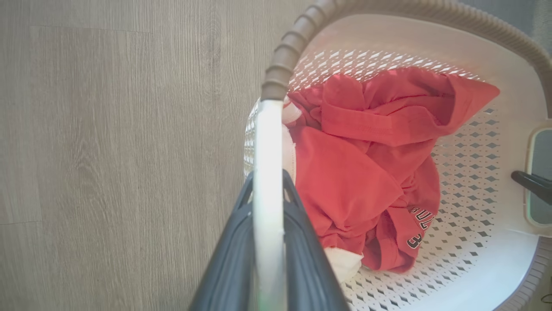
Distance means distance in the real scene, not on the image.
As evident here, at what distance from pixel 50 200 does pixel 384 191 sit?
19.12 inches

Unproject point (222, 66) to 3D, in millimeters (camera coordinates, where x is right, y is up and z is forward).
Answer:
(-101, 160, 412)

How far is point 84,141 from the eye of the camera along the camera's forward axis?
0.338m

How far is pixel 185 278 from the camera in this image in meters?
0.390

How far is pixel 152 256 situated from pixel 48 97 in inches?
12.38

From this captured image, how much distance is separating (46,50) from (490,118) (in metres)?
0.626

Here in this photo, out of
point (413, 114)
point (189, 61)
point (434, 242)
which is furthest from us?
point (189, 61)

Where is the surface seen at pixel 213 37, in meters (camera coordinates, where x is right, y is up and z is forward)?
(-0.119, 0.216, 0.406)

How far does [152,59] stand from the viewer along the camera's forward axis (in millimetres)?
371

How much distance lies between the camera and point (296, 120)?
20.0cm

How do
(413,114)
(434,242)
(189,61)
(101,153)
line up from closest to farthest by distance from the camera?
1. (413,114)
2. (434,242)
3. (101,153)
4. (189,61)

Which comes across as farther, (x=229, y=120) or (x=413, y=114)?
(x=229, y=120)

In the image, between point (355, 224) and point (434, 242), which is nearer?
point (355, 224)

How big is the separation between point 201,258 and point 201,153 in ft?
0.653

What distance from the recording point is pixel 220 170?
408mm

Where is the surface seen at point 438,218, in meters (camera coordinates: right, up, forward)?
(0.217, -0.092, 0.270)

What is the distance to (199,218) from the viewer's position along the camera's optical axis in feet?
1.299

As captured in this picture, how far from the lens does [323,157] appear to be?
7.73 inches

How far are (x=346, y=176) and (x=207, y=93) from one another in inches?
12.20

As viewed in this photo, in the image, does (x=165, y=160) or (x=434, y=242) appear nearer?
(x=434, y=242)

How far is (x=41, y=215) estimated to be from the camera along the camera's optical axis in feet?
1.050

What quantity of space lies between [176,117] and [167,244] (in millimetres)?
232

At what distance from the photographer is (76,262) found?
335 mm
